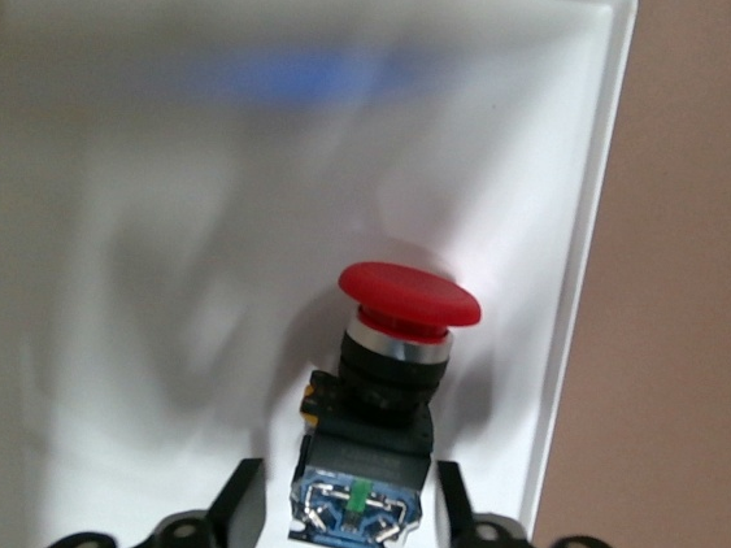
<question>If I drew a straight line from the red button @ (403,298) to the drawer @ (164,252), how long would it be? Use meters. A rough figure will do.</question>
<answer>0.09m</answer>
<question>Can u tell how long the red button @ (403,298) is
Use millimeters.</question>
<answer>45mm</answer>
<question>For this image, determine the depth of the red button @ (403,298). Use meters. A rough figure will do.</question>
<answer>0.15m</answer>
